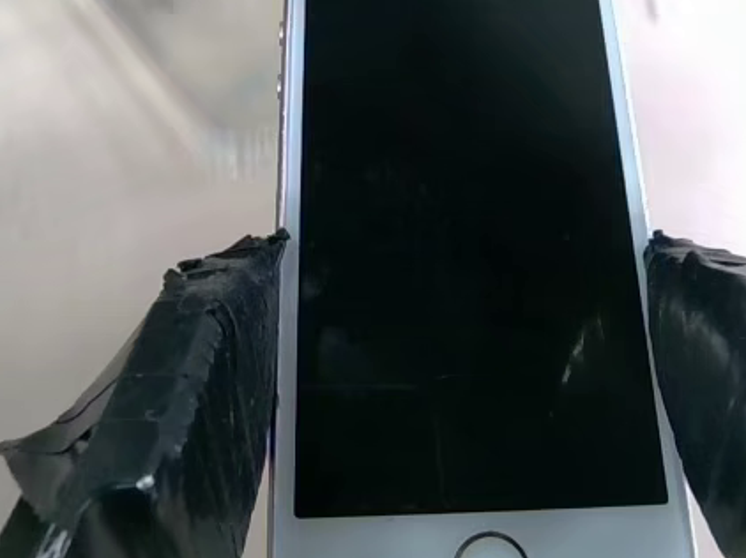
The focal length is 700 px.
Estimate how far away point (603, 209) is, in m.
0.10
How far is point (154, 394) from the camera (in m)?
0.06
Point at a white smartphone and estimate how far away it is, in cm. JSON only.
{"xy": [469, 248], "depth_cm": 10.0}
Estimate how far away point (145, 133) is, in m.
0.18
